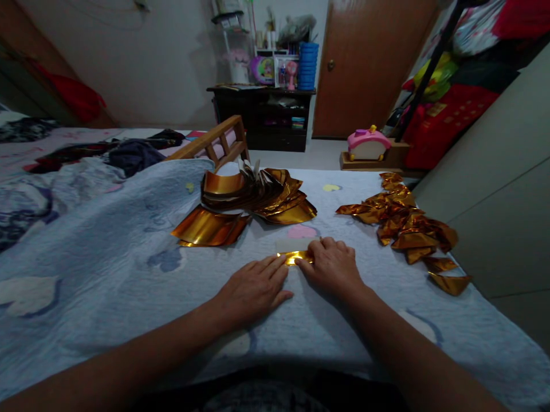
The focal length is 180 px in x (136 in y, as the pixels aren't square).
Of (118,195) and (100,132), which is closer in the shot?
(118,195)

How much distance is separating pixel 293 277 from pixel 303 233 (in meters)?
0.126

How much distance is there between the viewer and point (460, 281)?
11.59 inches

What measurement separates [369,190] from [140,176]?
0.645 m

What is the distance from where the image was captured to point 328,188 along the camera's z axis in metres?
0.552

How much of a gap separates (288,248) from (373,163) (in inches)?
41.35

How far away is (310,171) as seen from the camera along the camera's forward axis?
66.3 centimetres

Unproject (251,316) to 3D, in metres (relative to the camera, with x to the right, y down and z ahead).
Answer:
(-0.031, 0.202, 0.255)

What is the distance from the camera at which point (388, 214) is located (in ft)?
1.328

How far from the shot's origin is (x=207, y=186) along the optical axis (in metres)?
0.455

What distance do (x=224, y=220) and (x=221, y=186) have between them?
116 millimetres

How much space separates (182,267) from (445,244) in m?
0.543

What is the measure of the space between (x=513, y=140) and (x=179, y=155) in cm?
132.6

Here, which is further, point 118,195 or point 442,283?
point 118,195

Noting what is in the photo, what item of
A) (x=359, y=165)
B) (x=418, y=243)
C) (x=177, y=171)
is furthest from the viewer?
(x=359, y=165)

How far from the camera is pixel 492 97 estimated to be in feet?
2.120

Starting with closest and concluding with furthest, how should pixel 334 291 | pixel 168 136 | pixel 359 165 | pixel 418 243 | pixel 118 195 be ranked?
pixel 334 291 → pixel 418 243 → pixel 118 195 → pixel 168 136 → pixel 359 165

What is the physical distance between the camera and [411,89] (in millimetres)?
1258

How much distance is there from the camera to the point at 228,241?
396mm

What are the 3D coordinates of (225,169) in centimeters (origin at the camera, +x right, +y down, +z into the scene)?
(-17.4, -17.4, 65.2)

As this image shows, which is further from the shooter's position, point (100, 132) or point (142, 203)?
point (100, 132)

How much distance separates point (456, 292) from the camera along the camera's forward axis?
290 millimetres

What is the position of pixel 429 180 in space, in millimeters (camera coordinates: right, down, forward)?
(929, -209, 977)
